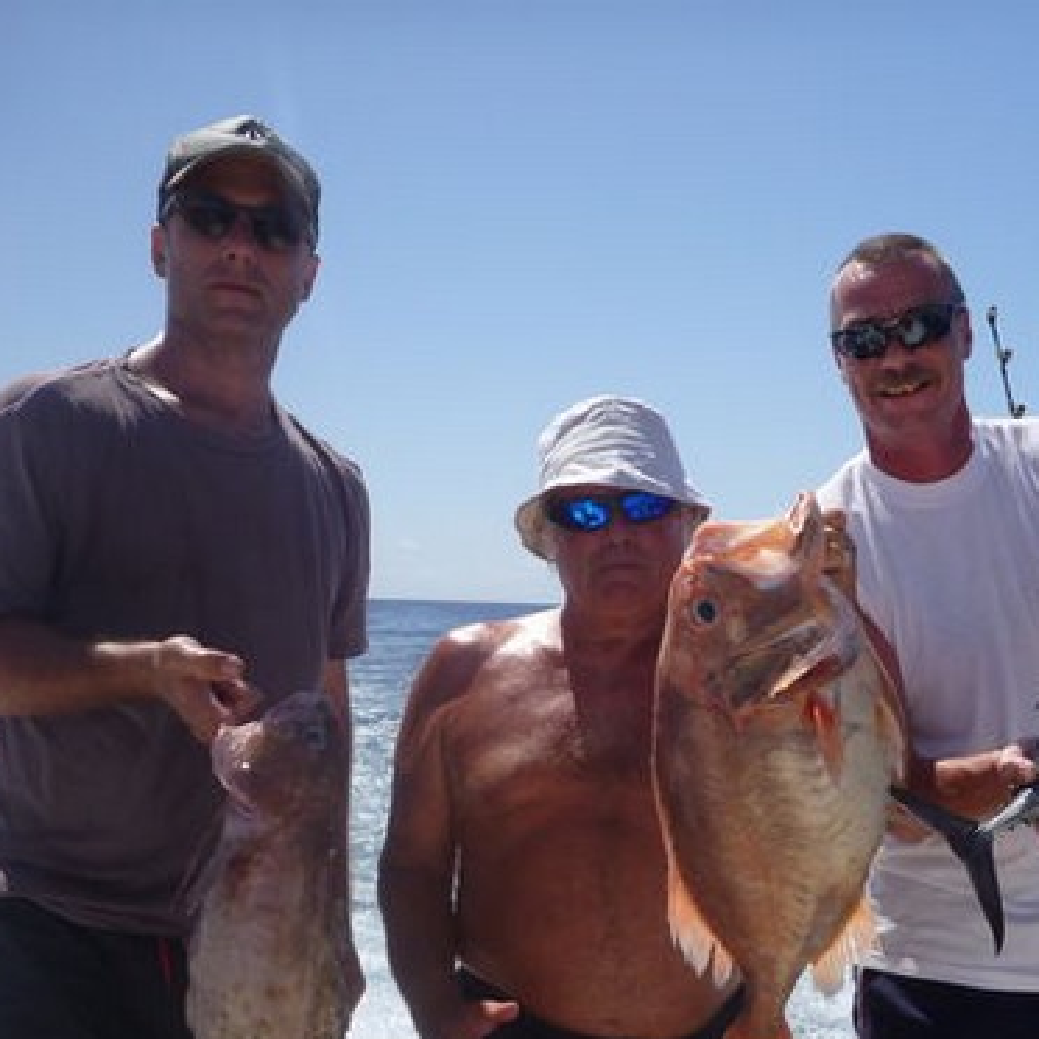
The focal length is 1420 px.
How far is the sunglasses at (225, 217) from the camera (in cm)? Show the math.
Opposite edges: (160, 208), (308, 234)
Real size ≈ 16.4 cm
Size in the image = √((308 - 160)² + (234 - 208)²) = 150 px
Depth = focal length × real size / size in the image = 1420 × 16.4 / 150 = 155.3 cm
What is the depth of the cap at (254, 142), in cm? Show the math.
Opposite edges: (165, 156), (322, 190)
Real size ≈ 17.6 cm
Size in the image = √((322 - 165)² + (190 - 156)²) = 161 px
Depth = focal length × real size / size in the image = 1420 × 17.6 / 161 = 155.2 cm
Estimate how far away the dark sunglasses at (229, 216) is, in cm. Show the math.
Opposite edges: (160, 208), (308, 234)
Real size ≈ 16.4 cm
Size in the image = √((308 - 160)² + (234 - 208)²) = 150 px
Depth = focal length × real size / size in the image = 1420 × 16.4 / 150 = 155.3 cm
